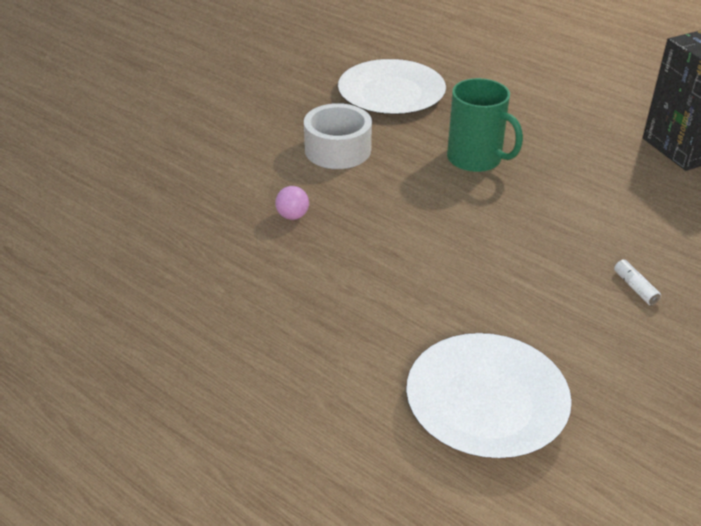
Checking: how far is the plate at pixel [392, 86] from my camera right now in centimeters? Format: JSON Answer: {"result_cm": 142}
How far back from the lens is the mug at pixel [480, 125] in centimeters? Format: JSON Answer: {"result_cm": 121}
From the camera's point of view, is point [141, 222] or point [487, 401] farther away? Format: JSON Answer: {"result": "point [141, 222]"}
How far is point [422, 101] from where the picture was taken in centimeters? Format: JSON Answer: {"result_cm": 138}
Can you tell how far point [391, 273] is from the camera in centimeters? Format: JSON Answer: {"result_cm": 109}
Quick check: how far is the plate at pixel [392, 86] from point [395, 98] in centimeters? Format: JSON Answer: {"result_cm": 4}
